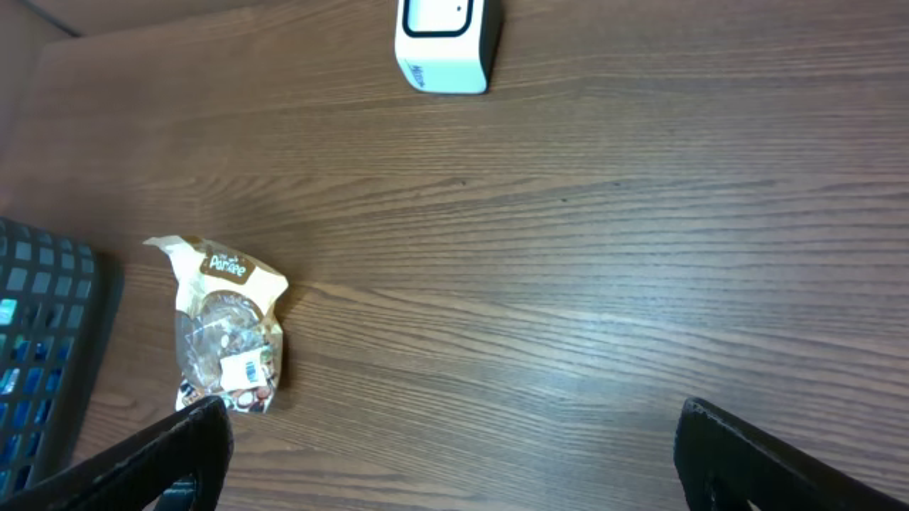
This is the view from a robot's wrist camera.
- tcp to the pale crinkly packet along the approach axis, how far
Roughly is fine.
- about 327 millimeters
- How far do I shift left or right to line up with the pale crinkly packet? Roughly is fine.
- 218 millimeters left
